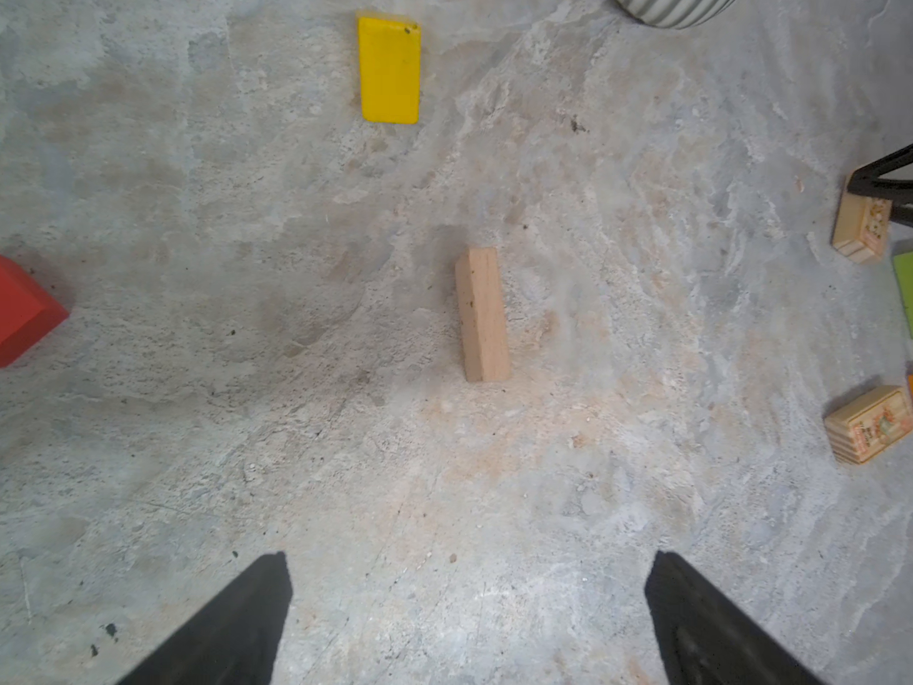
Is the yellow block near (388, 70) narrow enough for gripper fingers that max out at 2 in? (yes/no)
yes
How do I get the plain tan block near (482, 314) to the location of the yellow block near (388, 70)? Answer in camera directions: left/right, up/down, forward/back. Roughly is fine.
2 in left, 4 in up, 1 in forward
